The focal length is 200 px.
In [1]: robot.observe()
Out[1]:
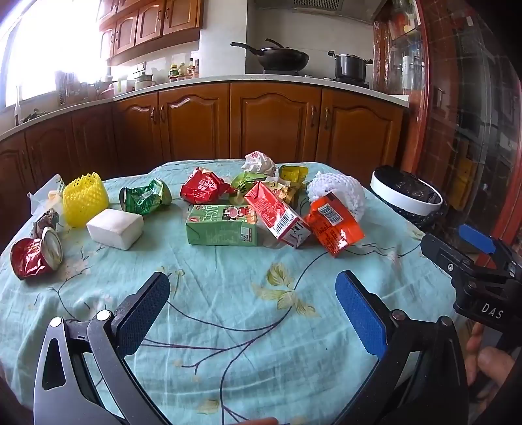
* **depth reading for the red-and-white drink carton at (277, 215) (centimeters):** 23
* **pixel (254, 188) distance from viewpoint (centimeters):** 26
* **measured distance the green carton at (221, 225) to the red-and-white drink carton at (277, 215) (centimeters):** 7
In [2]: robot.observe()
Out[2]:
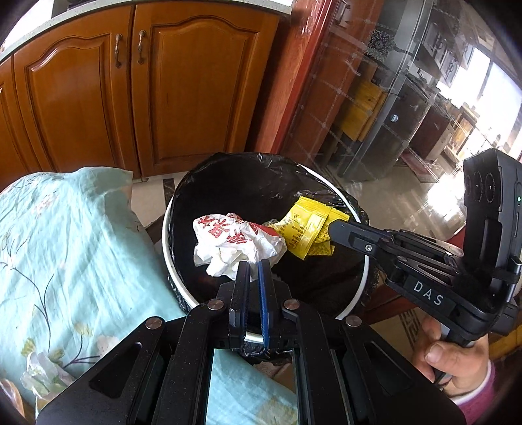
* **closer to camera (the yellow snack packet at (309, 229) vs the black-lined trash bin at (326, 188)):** yellow snack packet
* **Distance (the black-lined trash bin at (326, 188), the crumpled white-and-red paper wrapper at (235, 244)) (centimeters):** 16
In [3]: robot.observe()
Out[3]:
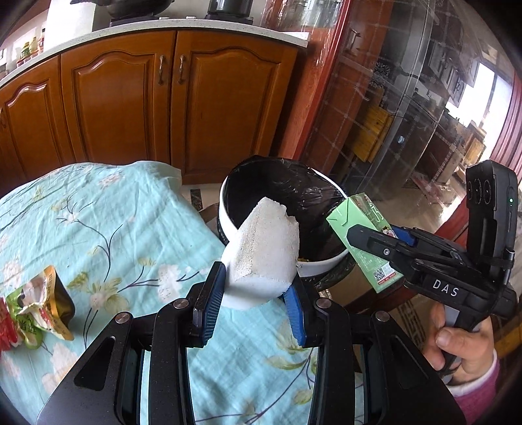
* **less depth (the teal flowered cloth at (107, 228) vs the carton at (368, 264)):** carton
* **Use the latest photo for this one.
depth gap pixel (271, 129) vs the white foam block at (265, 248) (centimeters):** 74
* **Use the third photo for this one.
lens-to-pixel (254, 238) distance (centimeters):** 10
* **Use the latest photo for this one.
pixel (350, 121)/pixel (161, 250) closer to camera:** pixel (161, 250)
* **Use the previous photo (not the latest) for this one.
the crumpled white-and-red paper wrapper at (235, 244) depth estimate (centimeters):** 12
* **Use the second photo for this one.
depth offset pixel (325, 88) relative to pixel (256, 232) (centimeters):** 33
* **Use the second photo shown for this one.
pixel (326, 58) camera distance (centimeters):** 41
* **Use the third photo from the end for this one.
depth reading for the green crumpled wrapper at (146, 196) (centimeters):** 30
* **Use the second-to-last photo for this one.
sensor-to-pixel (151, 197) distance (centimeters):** 80
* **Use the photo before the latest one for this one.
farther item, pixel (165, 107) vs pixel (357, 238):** pixel (165, 107)
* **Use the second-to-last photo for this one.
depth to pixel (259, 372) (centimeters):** 13
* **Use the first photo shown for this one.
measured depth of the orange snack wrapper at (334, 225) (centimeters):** 22
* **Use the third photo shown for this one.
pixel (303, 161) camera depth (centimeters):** 78
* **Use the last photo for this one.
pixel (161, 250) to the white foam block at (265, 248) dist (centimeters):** 17
